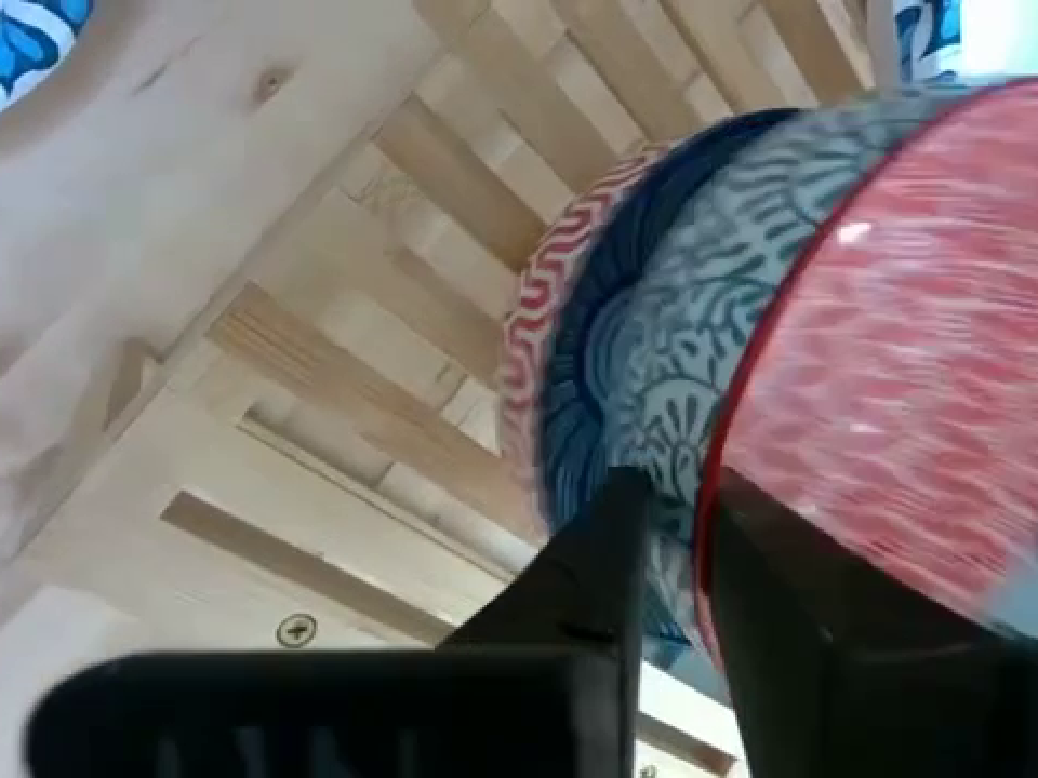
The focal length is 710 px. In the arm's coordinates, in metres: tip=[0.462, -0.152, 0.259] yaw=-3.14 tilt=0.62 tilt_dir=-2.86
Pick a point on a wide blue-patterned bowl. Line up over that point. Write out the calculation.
Wide blue-patterned bowl: at (3, 39)
Spot straight below the gripper: (468, 402)
Error right in the picture ≈ -0.093 m
Error up in the picture ≈ 0.100 m
Picture right, in the arm's axes = (cos(yaw), sin(yaw)) = (cos(-3.14), sin(-3.14)) = (-1.000, -0.002)
Picture up, in the arm's axes = (-sin(yaw), cos(yaw)) = (0.002, -1.000)
Move = error right * picture right + error up * picture up = -0.093 * (-1.000, -0.002) + 0.100 * (0.002, -1.000) = (0.093, -0.100) m
Target = tip + move = (0.462, -0.152) + (0.093, -0.100) = (0.555, -0.252) m
Length of the move = sqrt(0.093^2 + (-0.100)^2) = 0.137 m
Lined up already (within 0.02 m)? 0.137 >= 0.02, so no
